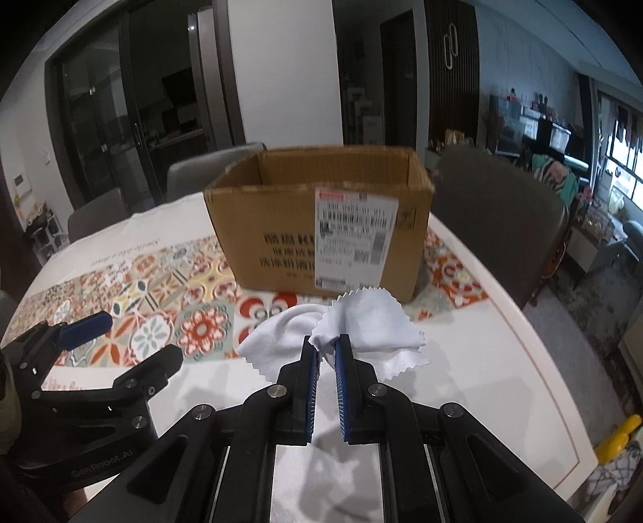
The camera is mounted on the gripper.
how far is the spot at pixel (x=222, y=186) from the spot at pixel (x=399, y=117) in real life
approximately 129.5 inches
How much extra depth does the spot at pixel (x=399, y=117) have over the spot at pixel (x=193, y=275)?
approximately 90.2 inches
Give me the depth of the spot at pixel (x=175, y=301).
approximately 12.8 inches
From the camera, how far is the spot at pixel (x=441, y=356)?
approximately 9.2 inches
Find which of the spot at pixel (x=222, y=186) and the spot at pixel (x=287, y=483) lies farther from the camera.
the spot at pixel (x=222, y=186)
